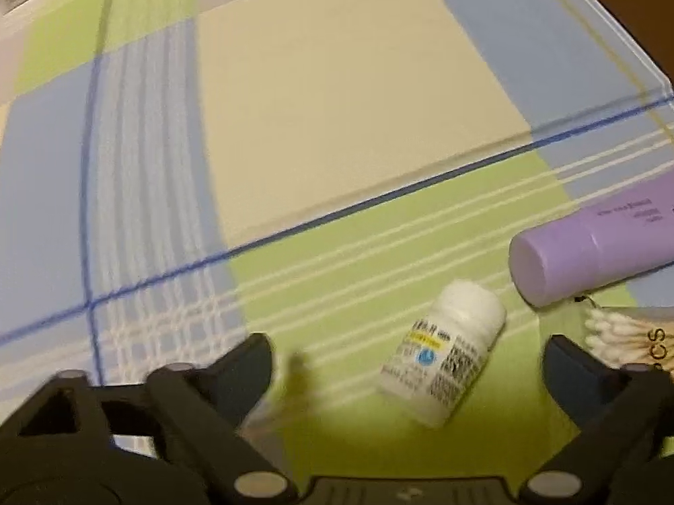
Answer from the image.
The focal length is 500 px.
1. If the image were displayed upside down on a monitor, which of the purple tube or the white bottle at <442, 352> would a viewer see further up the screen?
the white bottle
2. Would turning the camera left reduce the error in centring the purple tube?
no
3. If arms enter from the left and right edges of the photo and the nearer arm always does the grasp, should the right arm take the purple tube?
yes
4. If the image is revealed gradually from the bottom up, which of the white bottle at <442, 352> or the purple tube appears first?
the white bottle
